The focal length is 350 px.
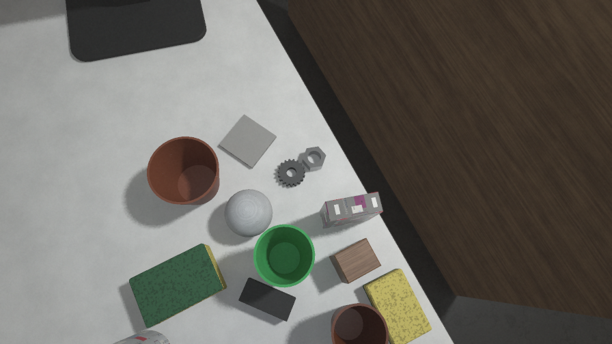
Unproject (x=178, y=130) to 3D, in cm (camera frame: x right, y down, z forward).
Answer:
(-20.1, -6.6, 55.2)

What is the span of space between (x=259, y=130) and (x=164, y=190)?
0.167 m

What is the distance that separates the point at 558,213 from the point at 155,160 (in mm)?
729

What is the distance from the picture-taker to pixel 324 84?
1.512m

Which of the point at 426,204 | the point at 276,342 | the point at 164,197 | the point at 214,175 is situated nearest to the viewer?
the point at 164,197

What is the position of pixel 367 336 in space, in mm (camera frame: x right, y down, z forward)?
(81, 215, 458)

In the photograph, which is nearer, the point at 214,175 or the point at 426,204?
the point at 214,175

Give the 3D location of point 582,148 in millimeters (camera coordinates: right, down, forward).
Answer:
(452, -38, 573)

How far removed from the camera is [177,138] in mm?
464

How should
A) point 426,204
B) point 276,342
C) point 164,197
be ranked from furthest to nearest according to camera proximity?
1. point 426,204
2. point 276,342
3. point 164,197

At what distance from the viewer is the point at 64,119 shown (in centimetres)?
54.7

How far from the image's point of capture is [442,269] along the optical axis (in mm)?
1299

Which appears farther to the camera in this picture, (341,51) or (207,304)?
(341,51)

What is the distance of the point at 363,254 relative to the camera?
461mm

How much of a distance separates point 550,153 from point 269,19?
1.305 m

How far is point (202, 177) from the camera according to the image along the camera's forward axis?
0.530 m

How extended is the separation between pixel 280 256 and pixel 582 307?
677 mm

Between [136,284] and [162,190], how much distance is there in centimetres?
12.5

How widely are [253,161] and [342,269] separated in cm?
21.0

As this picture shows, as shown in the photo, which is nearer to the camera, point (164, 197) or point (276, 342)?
point (164, 197)

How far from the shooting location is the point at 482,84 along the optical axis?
2.328 ft

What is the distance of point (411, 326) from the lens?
1.542 feet

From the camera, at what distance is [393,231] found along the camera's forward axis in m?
1.357
